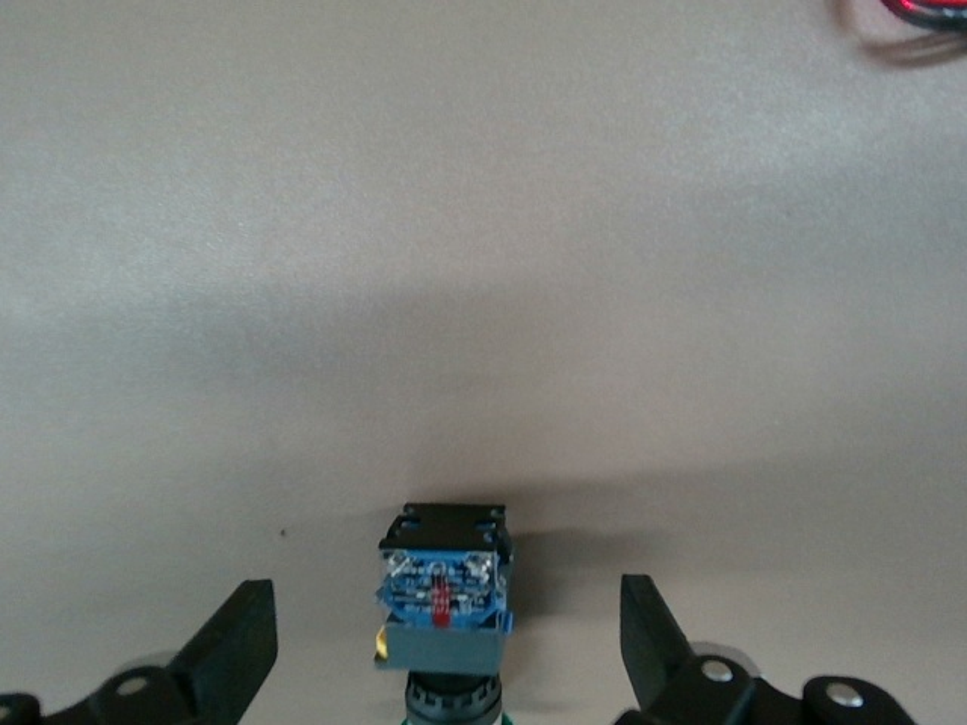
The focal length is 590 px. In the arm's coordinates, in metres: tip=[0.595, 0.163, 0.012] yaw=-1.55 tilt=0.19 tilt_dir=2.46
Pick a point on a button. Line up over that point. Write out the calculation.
Button: pixel (441, 591)
Going straight down, the gripper lands at: (451, 590)
Gap right in the picture ~ -0.002 m
Gap up in the picture ~ 0.003 m
Picture right, in the arm's axes = (cos(yaw), sin(yaw)) = (cos(-1.55), sin(-1.55)) = (0.021, -1.000)
Picture up, in the arm's axes = (-sin(yaw), cos(yaw)) = (1.000, 0.021)
Move = gap right * picture right + gap up * picture up = -0.002 * (0.021, -1.000) + 0.003 * (1.000, 0.021) = (0.003, 0.002) m
New position = tip + move = (0.595, 0.163) + (0.003, 0.002) = (0.598, 0.165) m
Length of the move = sqrt(0.003**2 + 0.002**2) = 0.004 m
Lined up before the move (within 0.02 m)? 0.004 < 0.02, so yes
